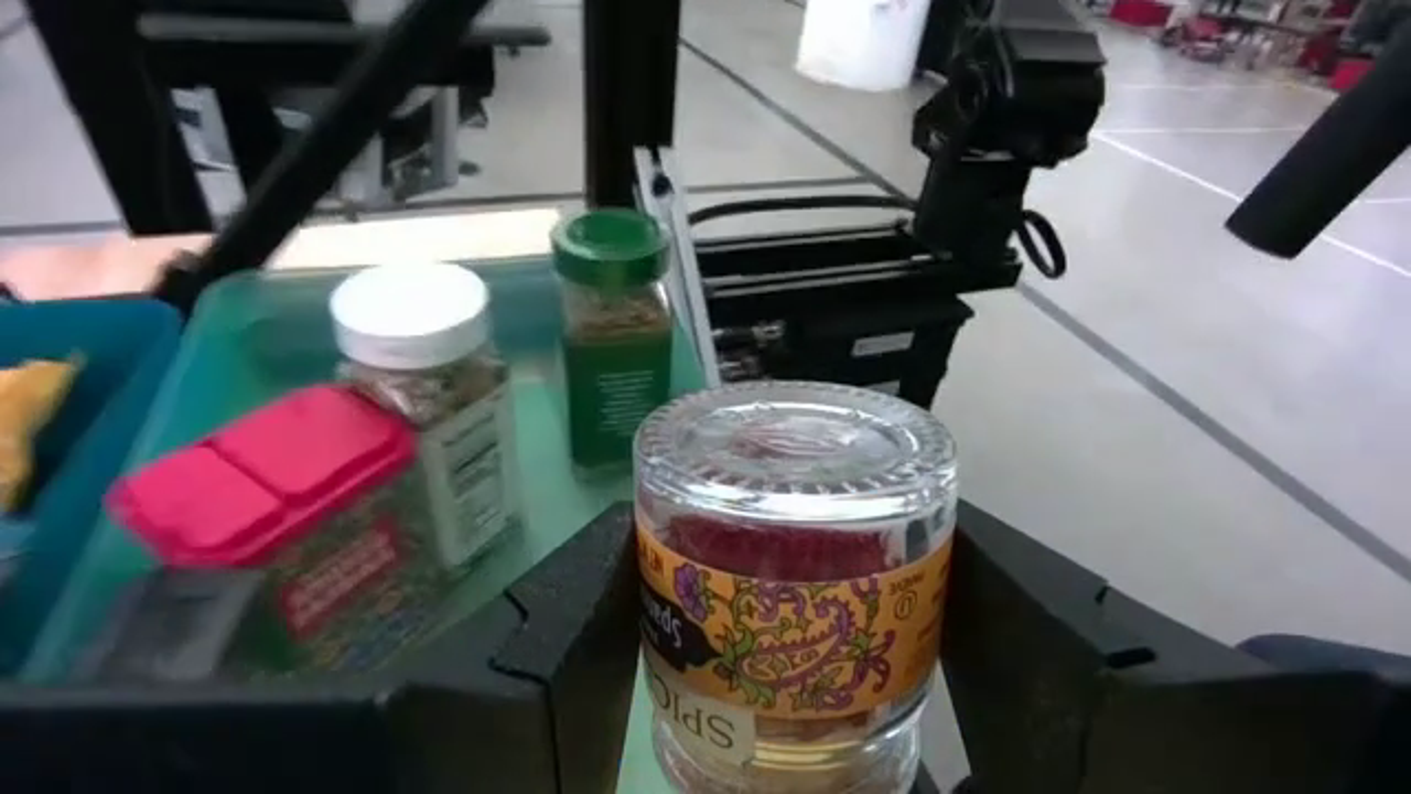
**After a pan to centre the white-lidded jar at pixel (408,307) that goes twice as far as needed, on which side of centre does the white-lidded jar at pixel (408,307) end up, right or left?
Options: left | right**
right

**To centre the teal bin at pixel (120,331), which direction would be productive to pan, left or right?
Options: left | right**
left

